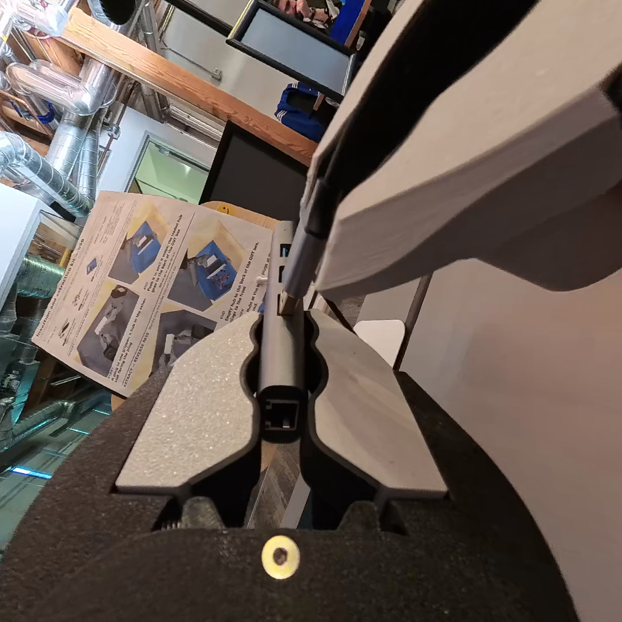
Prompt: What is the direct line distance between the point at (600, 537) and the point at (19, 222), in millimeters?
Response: I get 3131 mm.

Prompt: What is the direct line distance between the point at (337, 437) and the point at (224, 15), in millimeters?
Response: I get 6361 mm.

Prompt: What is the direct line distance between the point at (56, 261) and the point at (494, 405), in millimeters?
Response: I get 4806 mm.

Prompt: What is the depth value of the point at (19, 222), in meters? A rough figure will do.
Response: Roughly 2.17 m from the viewpoint.

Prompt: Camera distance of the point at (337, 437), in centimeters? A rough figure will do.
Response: Its depth is about 7 cm.

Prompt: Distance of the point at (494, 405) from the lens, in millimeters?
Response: Looks like 295 mm.

